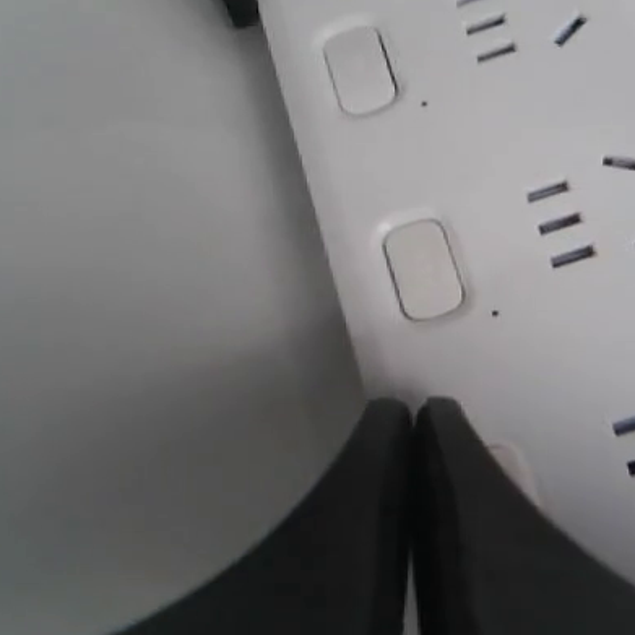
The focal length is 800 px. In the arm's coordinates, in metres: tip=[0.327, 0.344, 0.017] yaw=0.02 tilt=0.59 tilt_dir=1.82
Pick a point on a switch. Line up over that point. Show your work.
Switch: pixel (356, 54)
Spot straight below the gripper: (429, 494)
Error right in the picture ≈ -0.011 m
Error up in the picture ≈ 0.079 m
Picture right, in the arm's axes = (cos(yaw), sin(yaw)) = (cos(0.02), sin(0.02)) = (1.000, 0.020)
Picture up, in the arm's axes = (-sin(yaw), cos(yaw)) = (-0.020, 1.000)
Move = error right × picture right + error up × picture up = -0.011 × (1.000, 0.020) + 0.079 × (-0.020, 1.000) = (-0.013, 0.079) m
Goal = tip + move = (0.327, 0.344) + (-0.013, 0.079) = (0.314, 0.423) m
Length of the move = √((-0.013)² + 0.079²) = 0.080 m
Lined up before moving (within 0.02 m)? 0.080 ≥ 0.02, so no
